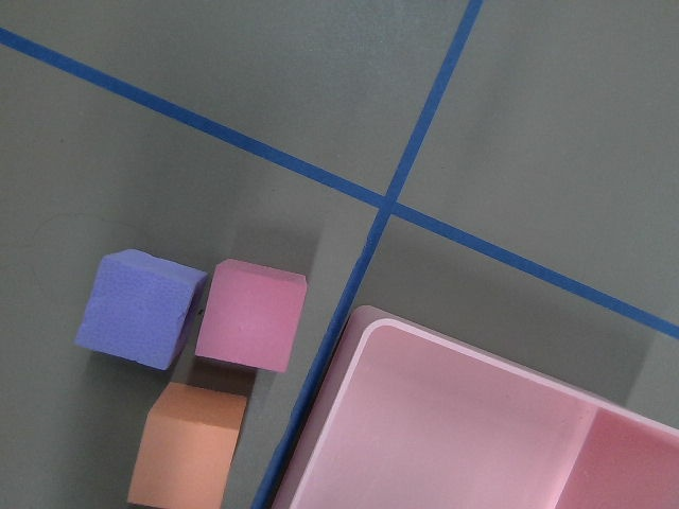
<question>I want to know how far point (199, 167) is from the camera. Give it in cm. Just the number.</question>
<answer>35.9</answer>
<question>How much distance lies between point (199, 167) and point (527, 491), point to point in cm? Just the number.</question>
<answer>36.9</answer>
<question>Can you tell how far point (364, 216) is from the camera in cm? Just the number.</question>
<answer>37.5</answer>
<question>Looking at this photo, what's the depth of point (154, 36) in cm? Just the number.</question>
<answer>34.9</answer>
